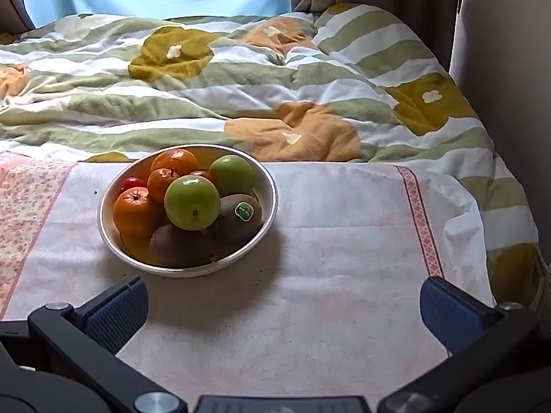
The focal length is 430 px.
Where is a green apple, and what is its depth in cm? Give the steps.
Location: (193, 200)
Opposite edges: (163, 202), (220, 202)
Apparent size = 220 - 163 = 57 px
True size ≈ 5.4 cm
Depth = focal length · true size / apparent size = 430 · 5.4 / 57 = 40.7 cm
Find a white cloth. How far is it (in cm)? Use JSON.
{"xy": [317, 311], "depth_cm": 39.0}
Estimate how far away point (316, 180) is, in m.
0.532
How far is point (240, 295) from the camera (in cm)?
40.4
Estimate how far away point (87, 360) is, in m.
0.067
